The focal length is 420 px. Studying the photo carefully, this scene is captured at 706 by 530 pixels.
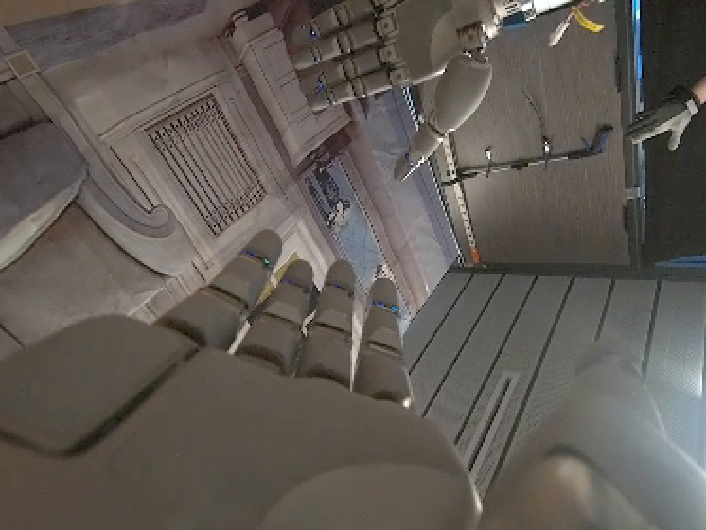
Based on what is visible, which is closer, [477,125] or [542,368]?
[542,368]

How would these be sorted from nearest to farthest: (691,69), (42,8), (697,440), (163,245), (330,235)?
(42,8)
(163,245)
(330,235)
(697,440)
(691,69)

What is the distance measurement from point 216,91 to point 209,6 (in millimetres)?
124

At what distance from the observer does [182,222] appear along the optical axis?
0.700 meters

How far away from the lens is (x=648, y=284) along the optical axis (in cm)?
147.0

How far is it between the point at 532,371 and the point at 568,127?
79.6cm

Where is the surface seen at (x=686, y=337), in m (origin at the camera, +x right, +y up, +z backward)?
(1.080, -0.218, -1.240)

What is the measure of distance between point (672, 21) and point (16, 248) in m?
1.576

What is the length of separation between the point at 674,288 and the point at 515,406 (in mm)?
713

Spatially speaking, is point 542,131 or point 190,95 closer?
point 190,95

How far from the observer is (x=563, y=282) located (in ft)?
5.444

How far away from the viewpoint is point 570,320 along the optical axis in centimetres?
150.0

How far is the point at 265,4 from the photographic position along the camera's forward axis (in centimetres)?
79.7

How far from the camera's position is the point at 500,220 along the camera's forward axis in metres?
1.725

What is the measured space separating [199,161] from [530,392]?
1.203 m

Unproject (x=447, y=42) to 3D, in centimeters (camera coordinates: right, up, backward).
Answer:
(8.0, 16.9, -34.8)

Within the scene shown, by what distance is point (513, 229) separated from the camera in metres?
1.715

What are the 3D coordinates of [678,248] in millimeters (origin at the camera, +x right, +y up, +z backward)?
(1194, 55, -1418)

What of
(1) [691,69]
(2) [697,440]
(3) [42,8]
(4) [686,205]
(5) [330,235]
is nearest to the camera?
(3) [42,8]

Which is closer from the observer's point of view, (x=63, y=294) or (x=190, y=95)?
(x=63, y=294)

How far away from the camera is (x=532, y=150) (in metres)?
1.503

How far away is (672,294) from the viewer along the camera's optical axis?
1382mm

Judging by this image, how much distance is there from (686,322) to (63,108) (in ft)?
5.482
